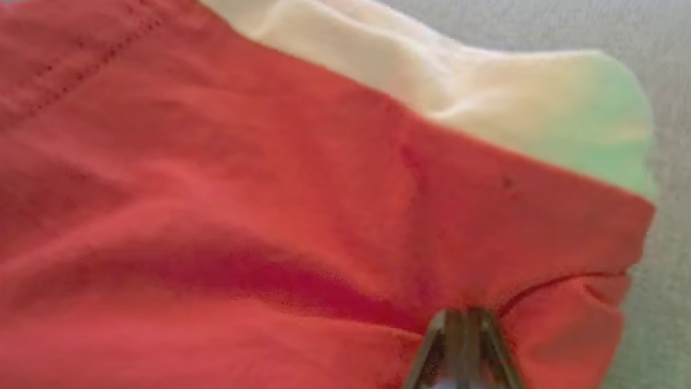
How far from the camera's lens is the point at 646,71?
0.172 meters

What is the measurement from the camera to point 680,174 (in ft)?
0.435

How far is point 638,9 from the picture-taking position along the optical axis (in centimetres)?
20.8

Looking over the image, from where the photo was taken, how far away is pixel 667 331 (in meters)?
0.101

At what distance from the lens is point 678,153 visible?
0.139m

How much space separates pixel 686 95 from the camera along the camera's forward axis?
0.159 meters

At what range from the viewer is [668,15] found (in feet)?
0.665

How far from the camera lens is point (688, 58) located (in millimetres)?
176

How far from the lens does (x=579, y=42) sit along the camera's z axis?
19.3cm
